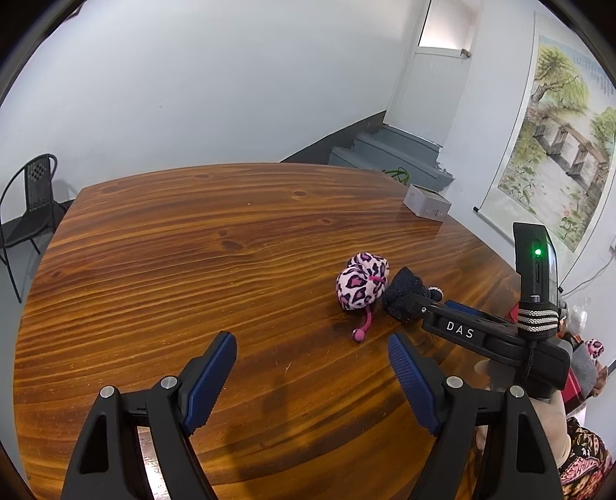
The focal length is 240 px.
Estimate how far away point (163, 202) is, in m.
0.342
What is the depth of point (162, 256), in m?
0.250
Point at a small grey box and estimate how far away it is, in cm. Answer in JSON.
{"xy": [426, 204], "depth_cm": 52.0}
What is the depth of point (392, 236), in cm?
41.8
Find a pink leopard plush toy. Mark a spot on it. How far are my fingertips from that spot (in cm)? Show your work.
Where the fingertips would meet: at (311, 332), depth: about 13.1 cm
Pink leopard plush toy: at (362, 282), depth: about 23.7 cm
Ahead = object depth - fingertip depth = 23.7 - 13.1 = 10.6 cm
Right of the fingertips: about 5.2 cm
Down from the fingertips: about -2.3 cm
Distance = sqrt(ahead^2 + right^2 + down^2) = sqrt(10.6^2 + 5.2^2 + (-2.3)^2) = 12.0 cm
